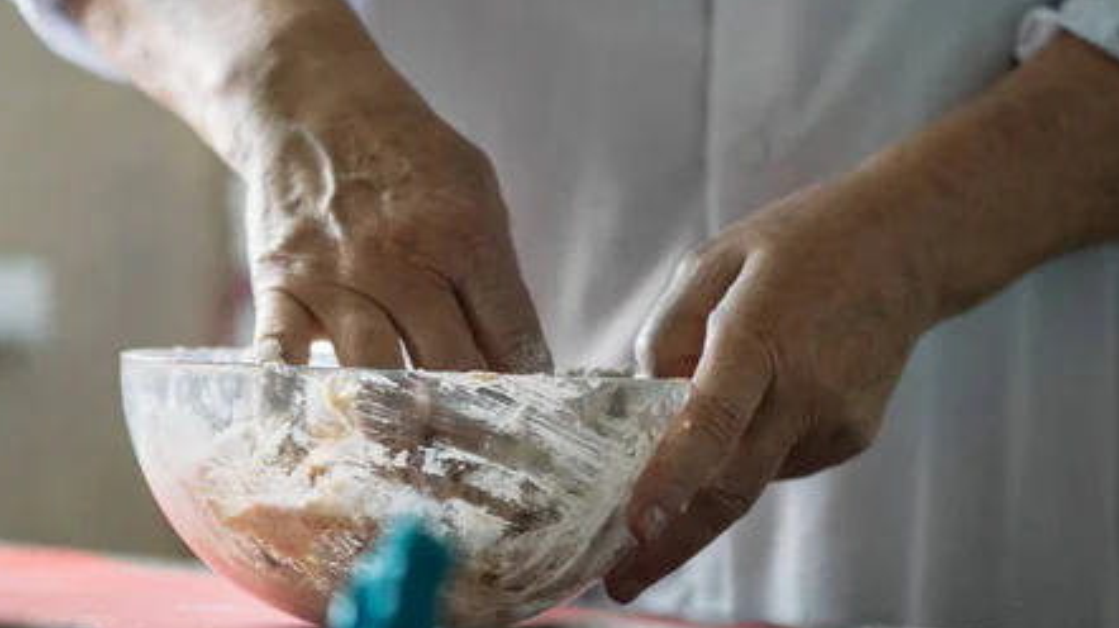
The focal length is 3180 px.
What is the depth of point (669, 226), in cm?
150.5
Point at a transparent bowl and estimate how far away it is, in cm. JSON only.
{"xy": [391, 462], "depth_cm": 113.3}
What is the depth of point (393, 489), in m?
1.141
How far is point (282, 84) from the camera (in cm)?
129.1
